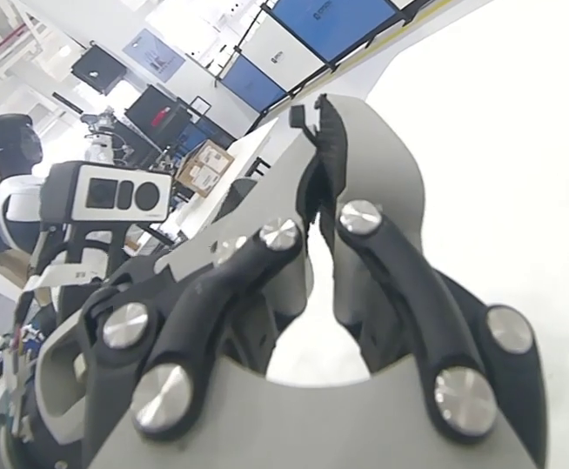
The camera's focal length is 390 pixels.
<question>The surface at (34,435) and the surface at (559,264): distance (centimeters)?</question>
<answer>27.5 cm</answer>
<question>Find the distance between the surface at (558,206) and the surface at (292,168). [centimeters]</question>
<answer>21.4 cm</answer>
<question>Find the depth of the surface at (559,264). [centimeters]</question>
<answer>22.0 cm</answer>
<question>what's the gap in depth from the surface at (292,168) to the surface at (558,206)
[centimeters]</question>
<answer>12.1 cm</answer>
